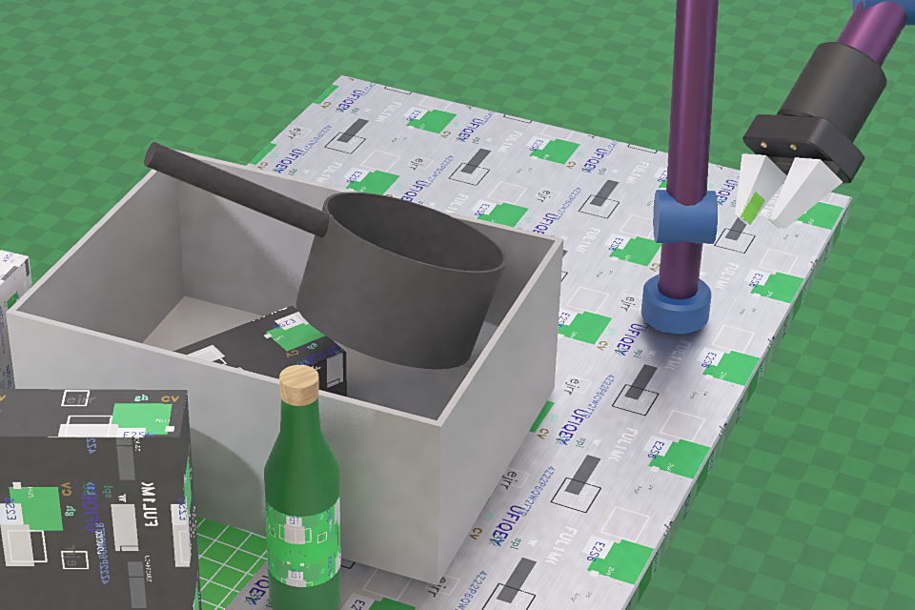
The pot @ (368, 276) appears at a camera distance of 1.72 m.
Of the surface at (165, 266) and the bottle @ (302, 502), the camera is farther from the surface at (165, 266).
The distance from the camera to the surface at (493, 355) is 1.70 m.
The distance from the camera to the surface at (229, 364) is 1.84 m.
Checking the surface at (35, 113) against the surface at (132, 198), the farther from the camera turns out to be the surface at (35, 113).
The estimated depth of the surface at (534, 462) from the camera is 1.84 m.
The camera sees the surface at (416, 437) at a depth of 1.62 m.
